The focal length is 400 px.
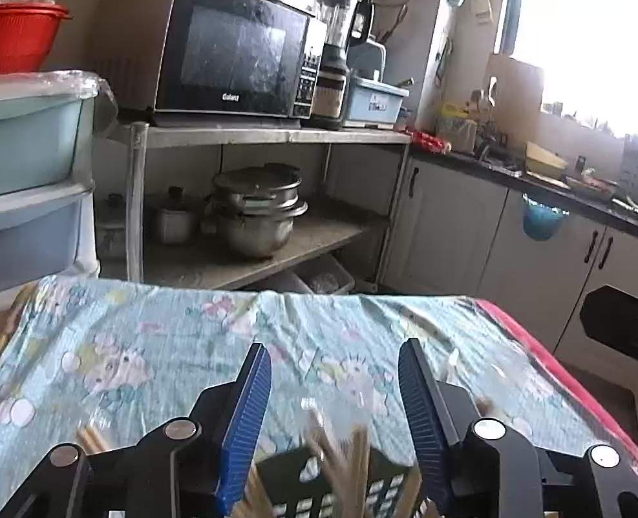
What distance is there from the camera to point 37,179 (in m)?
0.507

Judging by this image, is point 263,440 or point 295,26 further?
point 295,26

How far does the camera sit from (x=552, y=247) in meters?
1.297

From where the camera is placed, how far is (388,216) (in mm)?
1607

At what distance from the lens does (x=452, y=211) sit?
4.914ft

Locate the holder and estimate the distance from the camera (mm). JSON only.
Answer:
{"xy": [304, 502], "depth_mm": 185}

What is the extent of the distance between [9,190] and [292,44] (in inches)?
26.39

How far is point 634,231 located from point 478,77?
3.596 ft

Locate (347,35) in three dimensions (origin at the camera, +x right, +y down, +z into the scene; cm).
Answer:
(7.7, -63.4, 100.7)

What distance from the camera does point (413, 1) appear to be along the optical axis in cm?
154.2

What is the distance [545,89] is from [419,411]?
7.037ft

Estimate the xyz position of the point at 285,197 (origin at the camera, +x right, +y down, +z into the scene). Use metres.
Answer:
(-0.085, -0.154, 0.997)

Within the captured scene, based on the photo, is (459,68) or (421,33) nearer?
(421,33)

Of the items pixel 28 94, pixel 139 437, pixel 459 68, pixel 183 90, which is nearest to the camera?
pixel 139 437

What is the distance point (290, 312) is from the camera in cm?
56.6

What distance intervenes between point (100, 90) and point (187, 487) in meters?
0.652

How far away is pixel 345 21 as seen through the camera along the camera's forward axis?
3.219 ft

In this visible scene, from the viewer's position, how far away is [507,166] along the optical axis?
1487 millimetres
